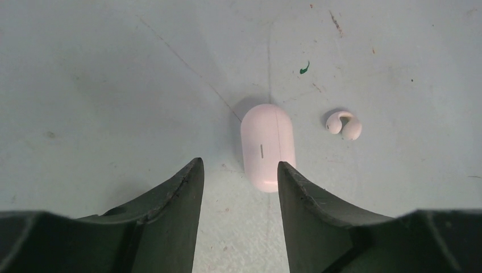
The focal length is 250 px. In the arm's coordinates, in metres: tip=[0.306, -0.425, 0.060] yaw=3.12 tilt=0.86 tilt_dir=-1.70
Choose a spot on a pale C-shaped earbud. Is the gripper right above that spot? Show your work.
Pale C-shaped earbud: pixel (352, 130)
Spot straight below the gripper: (232, 157)
Offset right in the picture ~ 0.096 m
Offset up in the picture ~ 0.021 m
Picture right, in the arm's axes = (cos(yaw), sin(yaw)) = (cos(3.12), sin(3.12)) = (-1.000, 0.022)
Picture up, in the arm's axes = (-sin(yaw), cos(yaw)) = (-0.022, -1.000)
Move = offset right * picture right + offset up * picture up = 0.096 * (-1.000, 0.022) + 0.021 * (-0.022, -1.000) = (-0.096, -0.019) m
New position = tip + move = (0.306, -0.425) + (-0.096, -0.019) = (0.210, -0.444) m
Distance to move = sqrt((-0.096)**2 + (-0.019)**2) = 0.098 m
Lined up (within 0.02 m)? 0.098 >= 0.02, so no
